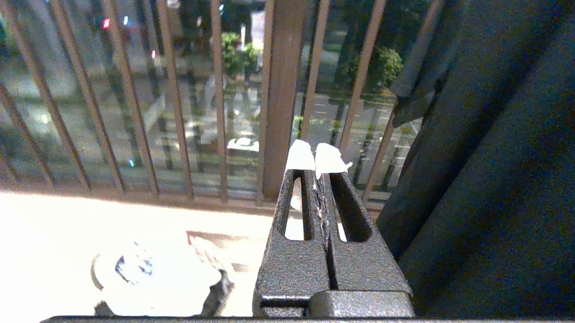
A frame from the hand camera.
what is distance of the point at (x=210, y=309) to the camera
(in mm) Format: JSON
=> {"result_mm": 748}
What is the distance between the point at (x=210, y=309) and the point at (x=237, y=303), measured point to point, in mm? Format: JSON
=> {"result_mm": 70}
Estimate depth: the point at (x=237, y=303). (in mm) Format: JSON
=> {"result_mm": 753}
